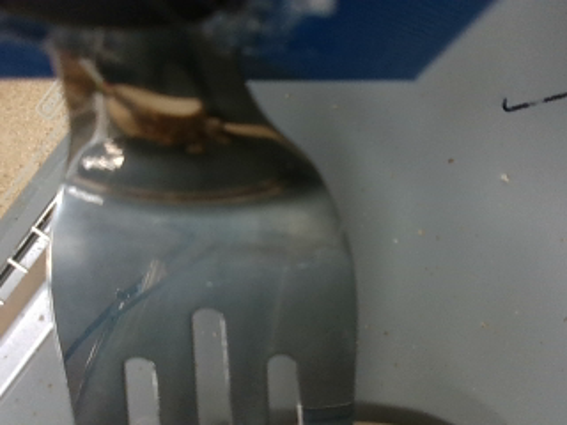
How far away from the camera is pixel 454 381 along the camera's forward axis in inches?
6.16

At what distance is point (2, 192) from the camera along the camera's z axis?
0.361 meters

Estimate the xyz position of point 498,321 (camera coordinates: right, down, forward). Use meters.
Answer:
(0.059, 0.032, 0.156)

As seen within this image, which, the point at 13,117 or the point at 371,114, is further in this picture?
the point at 13,117

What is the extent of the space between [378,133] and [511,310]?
0.211 ft

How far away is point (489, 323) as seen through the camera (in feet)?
0.511

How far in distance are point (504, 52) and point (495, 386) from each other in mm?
95

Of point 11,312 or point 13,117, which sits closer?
point 11,312

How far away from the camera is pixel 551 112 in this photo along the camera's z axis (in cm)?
15.1

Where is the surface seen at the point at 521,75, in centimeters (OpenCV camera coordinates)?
(6.2, -3.7, 14.8)

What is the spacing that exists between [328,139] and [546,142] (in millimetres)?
62

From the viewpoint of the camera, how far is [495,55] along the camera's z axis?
14.7 cm

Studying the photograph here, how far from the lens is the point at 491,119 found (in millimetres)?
148

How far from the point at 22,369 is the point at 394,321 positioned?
98 mm

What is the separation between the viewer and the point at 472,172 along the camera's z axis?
0.491ft

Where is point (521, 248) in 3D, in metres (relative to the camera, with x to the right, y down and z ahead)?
(0.065, 0.011, 0.155)

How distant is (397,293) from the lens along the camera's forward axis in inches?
5.93

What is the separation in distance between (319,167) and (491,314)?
6.6 centimetres

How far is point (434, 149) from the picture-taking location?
0.483 feet

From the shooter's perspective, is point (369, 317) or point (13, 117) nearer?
point (369, 317)

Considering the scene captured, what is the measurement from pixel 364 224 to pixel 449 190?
25 mm
